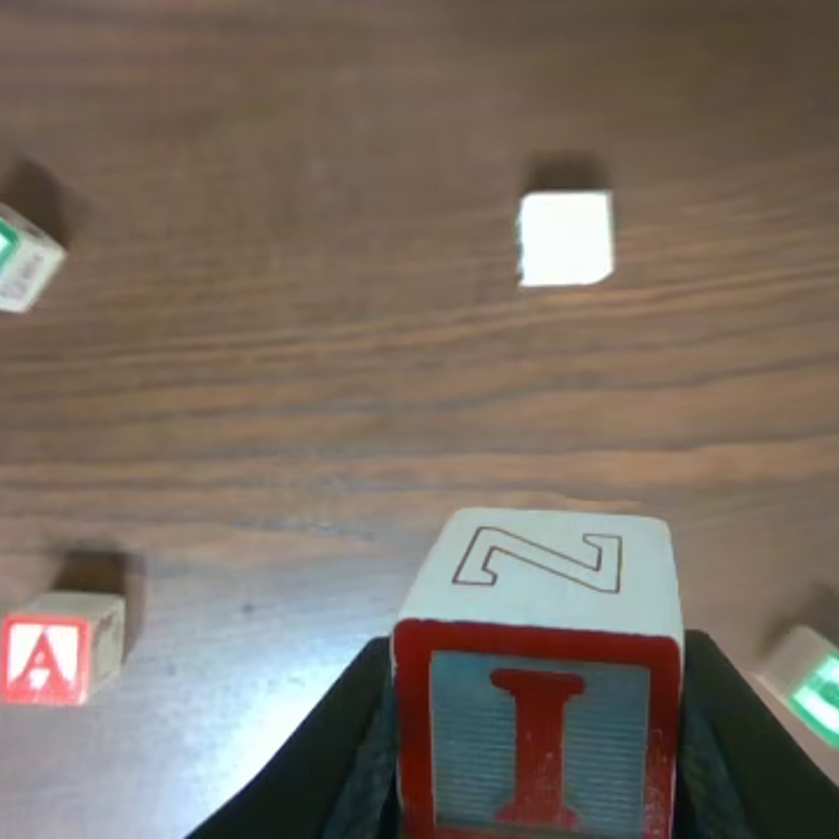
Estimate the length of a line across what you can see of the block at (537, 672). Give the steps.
Actual size ≈ 2.9 cm
Endpoints: (395, 672), (681, 672)
Size in pixels = 681 - 395 = 286 px
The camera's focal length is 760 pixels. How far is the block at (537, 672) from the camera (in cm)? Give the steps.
Depth = focal length × actual size / size in pixels = 760 × 2.9 / 286 = 7.7 cm
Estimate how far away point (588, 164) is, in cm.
30.2
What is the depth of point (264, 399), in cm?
29.6
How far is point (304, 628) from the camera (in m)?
0.301
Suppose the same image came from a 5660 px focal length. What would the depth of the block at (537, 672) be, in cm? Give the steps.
Depth = focal length × actual size / size in pixels = 5660 × 2.9 / 286 = 57.4 cm
